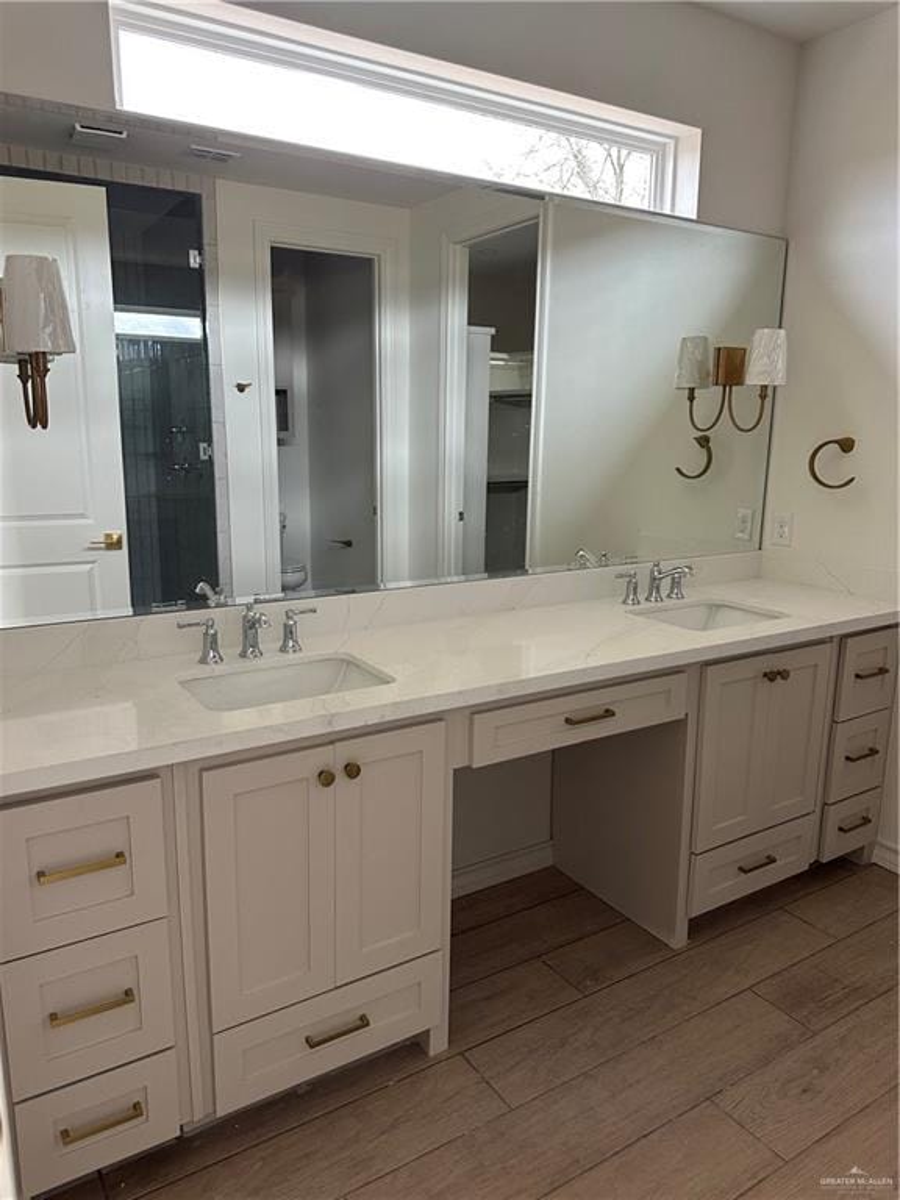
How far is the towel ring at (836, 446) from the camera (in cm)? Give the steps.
Opposite edges: (831, 438), (831, 491)
True size ≈ 17.5 cm
Size in pixels = 491 - 438 = 53 px
Focal length ≈ 860 px
Distance = focal length * true size / size in pixels = 860 * 17.5 / 53 = 284.0 cm
